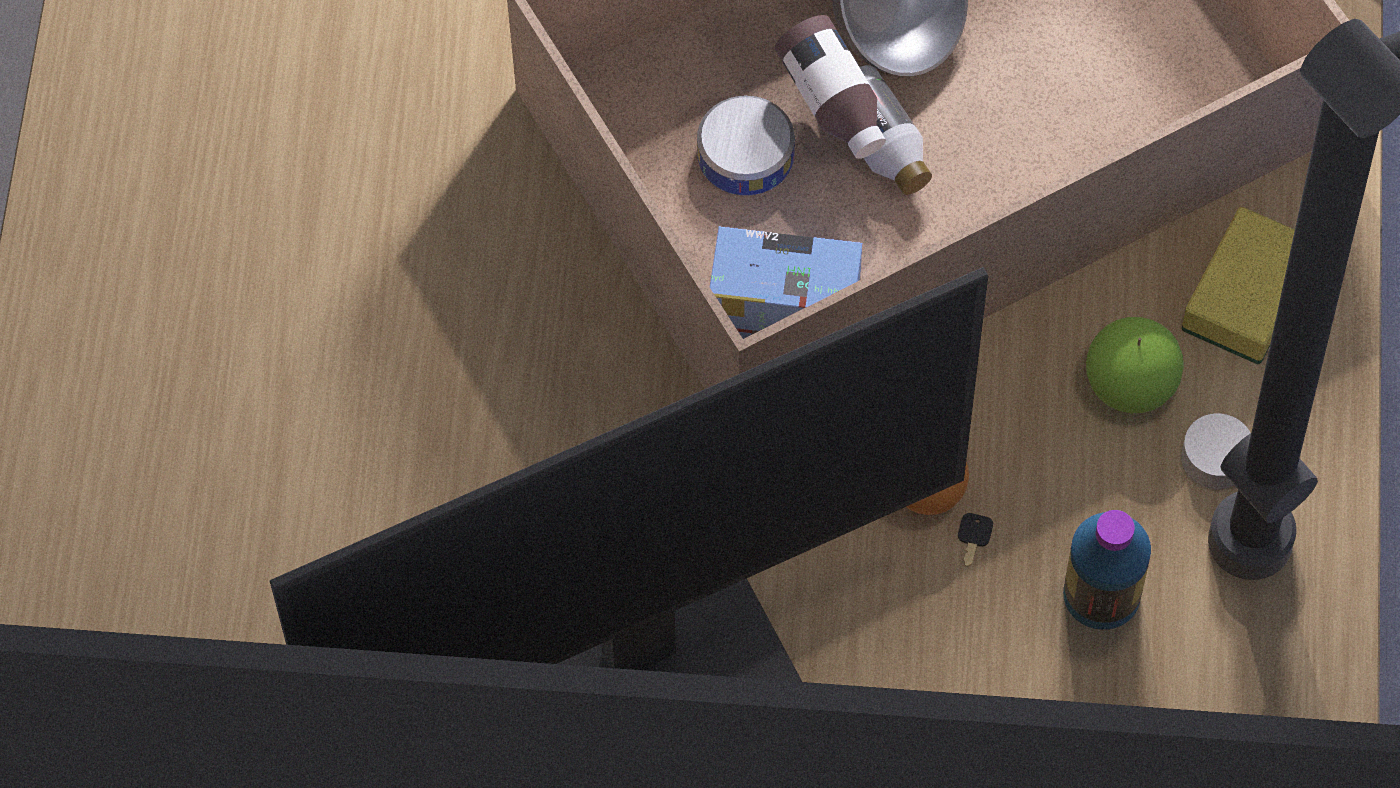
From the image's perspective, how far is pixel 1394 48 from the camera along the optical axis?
259.6 cm

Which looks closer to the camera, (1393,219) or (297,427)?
(297,427)

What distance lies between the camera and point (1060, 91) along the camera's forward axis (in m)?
3.48

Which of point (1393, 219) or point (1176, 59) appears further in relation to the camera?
point (1393, 219)

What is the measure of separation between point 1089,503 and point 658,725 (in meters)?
0.66

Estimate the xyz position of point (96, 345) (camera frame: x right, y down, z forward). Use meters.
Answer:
(-0.517, -0.042, 3.374)

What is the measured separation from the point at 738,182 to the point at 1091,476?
40.0 cm

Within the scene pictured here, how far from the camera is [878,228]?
134.46 inches

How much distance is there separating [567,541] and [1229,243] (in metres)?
0.75

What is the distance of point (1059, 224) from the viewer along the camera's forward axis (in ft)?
10.82

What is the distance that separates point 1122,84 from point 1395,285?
0.72 metres

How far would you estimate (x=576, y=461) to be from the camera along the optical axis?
2.81 m

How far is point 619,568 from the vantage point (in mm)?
3003

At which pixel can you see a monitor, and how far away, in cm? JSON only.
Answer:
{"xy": [669, 512], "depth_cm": 295.7}

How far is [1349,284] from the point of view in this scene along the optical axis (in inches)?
133.46

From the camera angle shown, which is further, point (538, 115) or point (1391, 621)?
point (1391, 621)

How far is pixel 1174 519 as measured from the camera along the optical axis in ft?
10.80

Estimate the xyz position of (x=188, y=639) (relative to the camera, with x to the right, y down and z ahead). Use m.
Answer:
(-0.356, 0.171, 2.742)

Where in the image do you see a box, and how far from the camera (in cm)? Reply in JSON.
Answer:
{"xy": [777, 274], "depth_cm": 331.3}
